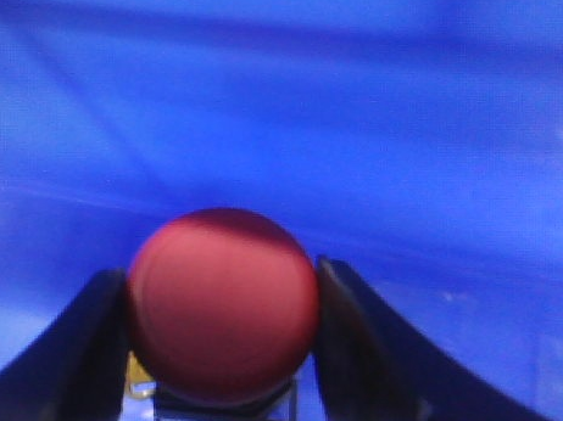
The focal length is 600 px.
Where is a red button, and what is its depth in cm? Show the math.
Location: (222, 282)
Edges: (218, 208), (229, 404)
Size in the image = sqrt((229 - 218)**2 + (404 - 208)**2) = 196 px
Actual size ~ 3.5 cm
Depth = focal length * actual size / size in the image = 600 * 3.5 / 196 = 10.7 cm
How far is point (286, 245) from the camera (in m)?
0.112
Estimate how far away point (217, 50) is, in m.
0.099
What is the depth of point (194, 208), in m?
0.197
